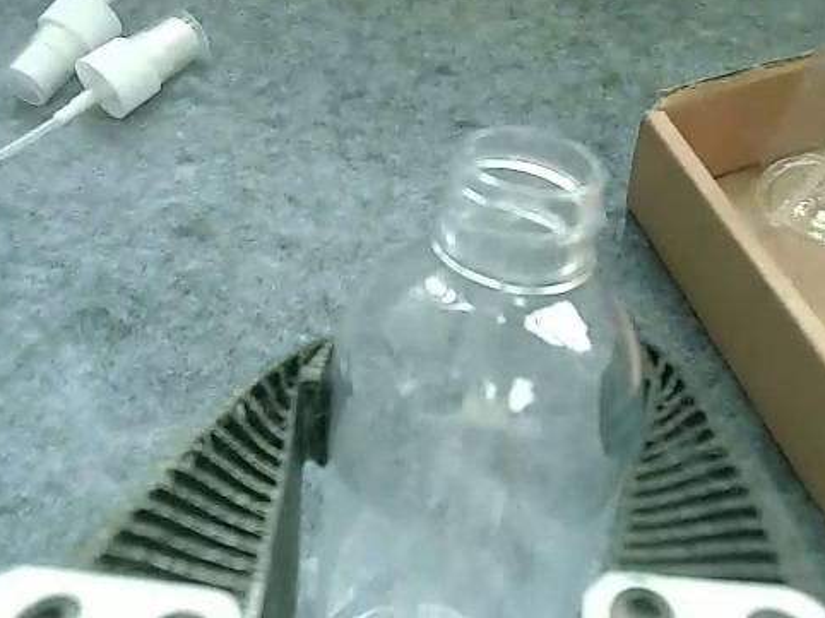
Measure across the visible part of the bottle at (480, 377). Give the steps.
Real size ≈ 4.6 cm
Edge pixels: (335, 363), (641, 394)
Size in the image = √((641 - 335)² + (394 - 363)²) = 308 px
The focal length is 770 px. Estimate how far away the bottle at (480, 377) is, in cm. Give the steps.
Depth = focal length · real size / size in the image = 770 · 4.6 / 308 = 11.5 cm
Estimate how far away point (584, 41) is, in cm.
28.5
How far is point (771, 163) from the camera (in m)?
0.242
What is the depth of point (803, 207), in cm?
23.4
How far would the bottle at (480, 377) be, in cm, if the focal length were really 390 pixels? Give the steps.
Depth = focal length · real size / size in the image = 390 · 4.6 / 308 = 5.8 cm
